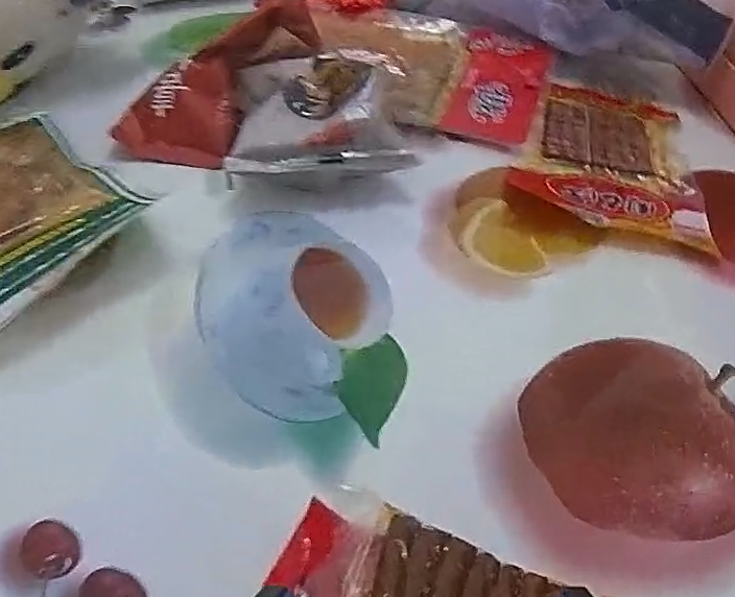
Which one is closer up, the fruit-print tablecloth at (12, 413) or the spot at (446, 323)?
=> fruit-print tablecloth at (12, 413)
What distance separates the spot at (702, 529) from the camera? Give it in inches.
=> 8.1
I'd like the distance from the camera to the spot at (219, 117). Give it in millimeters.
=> 340
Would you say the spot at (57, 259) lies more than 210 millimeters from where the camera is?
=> Yes.
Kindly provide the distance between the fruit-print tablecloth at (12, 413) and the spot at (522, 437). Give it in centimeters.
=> 16.0
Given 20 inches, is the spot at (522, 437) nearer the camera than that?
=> Yes.
